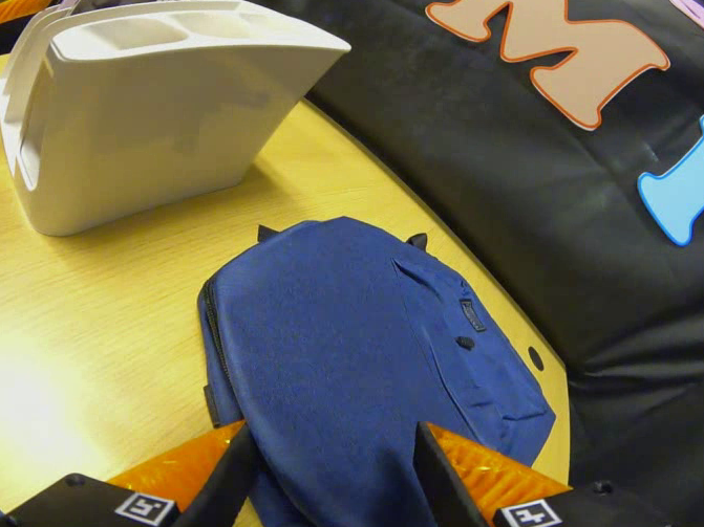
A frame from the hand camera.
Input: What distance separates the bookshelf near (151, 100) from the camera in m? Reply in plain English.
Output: I'd estimate 0.156 m.
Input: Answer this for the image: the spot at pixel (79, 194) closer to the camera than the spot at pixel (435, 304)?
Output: Yes
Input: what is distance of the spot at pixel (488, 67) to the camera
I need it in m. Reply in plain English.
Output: 0.502 m from the camera.
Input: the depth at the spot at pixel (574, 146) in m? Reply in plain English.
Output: Its depth is about 0.491 m.
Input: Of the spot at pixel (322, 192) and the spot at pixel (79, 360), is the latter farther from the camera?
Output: No
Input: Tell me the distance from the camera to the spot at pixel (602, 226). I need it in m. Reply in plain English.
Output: Estimated at 0.520 m.
